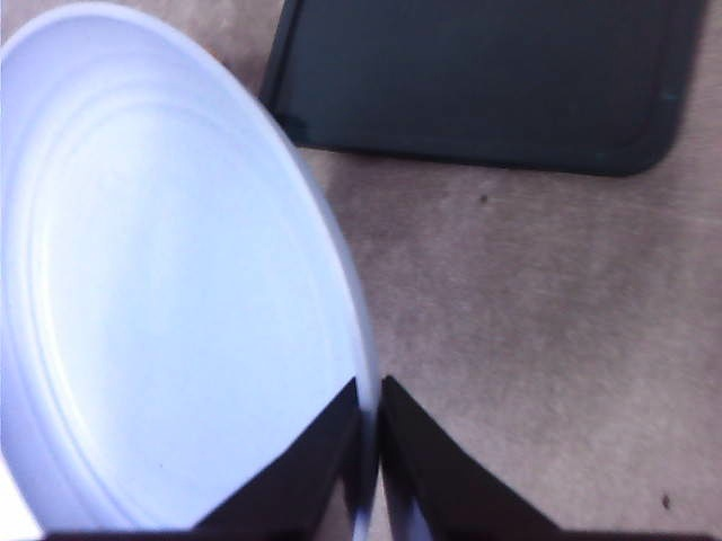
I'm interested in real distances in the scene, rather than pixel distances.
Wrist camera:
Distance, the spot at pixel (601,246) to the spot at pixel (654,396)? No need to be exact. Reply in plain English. That's roughly 3 inches.
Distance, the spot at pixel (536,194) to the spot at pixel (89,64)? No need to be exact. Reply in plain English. That's roughly 8 inches.
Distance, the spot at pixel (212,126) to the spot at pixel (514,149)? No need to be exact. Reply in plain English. That's roughly 7 inches.
